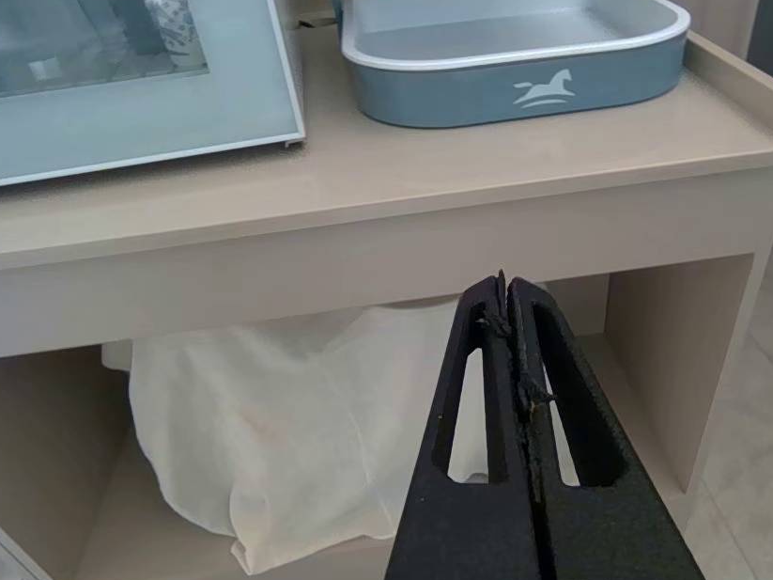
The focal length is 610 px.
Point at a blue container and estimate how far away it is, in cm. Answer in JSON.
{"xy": [467, 77], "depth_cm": 53.5}
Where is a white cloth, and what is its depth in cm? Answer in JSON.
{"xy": [279, 403], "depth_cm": 71.5}
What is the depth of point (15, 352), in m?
0.517
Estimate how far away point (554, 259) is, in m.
0.533
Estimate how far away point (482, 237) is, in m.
0.505
